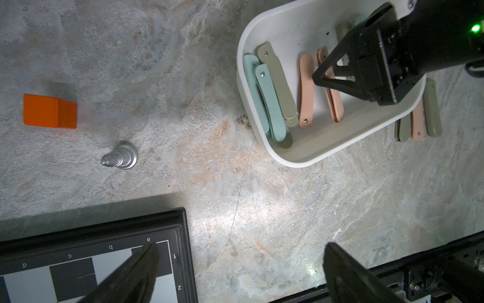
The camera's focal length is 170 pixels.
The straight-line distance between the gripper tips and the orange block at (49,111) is 227mm.
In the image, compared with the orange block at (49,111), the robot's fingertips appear lower.
